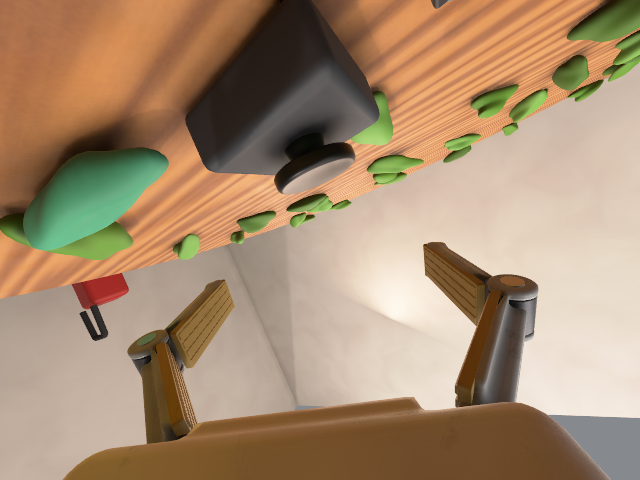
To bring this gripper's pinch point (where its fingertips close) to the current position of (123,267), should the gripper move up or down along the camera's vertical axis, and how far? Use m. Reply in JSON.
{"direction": "down", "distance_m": 0.040}

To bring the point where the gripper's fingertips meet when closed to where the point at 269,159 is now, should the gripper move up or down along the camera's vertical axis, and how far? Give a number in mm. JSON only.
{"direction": "up", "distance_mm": 90}

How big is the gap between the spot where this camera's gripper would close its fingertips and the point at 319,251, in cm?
200.5

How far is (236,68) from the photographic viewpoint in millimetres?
129

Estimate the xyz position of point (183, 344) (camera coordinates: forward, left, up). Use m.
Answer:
(0.120, 0.071, -0.055)

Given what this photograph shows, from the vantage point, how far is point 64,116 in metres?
0.13

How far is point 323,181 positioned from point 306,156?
54 mm

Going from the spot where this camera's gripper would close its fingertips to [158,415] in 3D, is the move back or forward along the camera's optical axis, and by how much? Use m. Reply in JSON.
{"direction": "back", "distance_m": 0.090}

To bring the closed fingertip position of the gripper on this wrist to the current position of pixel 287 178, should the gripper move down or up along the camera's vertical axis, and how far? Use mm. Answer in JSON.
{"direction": "up", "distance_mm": 69}

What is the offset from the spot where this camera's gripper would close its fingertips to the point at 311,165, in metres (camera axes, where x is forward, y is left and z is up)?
(-0.021, 0.008, 0.075)

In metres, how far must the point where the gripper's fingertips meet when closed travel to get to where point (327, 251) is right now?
1.97

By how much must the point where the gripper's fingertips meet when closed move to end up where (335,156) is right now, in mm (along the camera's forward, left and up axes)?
(-19, -7, 82)

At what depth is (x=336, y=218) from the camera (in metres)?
2.02

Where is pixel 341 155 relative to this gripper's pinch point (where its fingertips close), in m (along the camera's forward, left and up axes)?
(-0.016, -0.012, 0.083)

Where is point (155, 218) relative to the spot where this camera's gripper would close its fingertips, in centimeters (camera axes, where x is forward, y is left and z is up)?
(16.1, 23.9, 5.8)

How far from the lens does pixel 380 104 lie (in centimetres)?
23.4

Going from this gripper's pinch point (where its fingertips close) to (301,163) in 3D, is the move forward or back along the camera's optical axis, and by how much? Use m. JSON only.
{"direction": "back", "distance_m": 0.021}

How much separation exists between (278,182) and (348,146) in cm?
5.5

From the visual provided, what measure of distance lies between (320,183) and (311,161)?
0.06 metres

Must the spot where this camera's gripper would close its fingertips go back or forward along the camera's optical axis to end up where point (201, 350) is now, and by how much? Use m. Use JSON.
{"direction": "back", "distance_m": 0.038}
